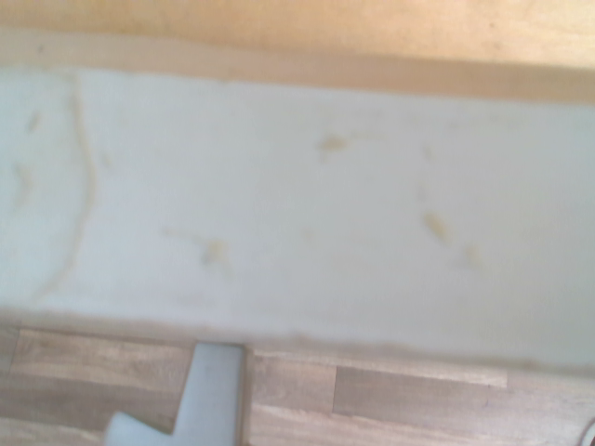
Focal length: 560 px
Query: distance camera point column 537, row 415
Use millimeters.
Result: Approximately 815 millimeters.
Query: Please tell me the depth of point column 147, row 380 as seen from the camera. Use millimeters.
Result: Estimated at 855 millimeters.
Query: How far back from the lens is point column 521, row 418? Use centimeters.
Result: It's about 81.6 centimeters away.
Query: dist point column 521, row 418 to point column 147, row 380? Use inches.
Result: Close to 21.6 inches.
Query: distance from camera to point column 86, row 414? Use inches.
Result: It's 33.5 inches away.
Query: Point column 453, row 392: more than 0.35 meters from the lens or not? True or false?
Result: true
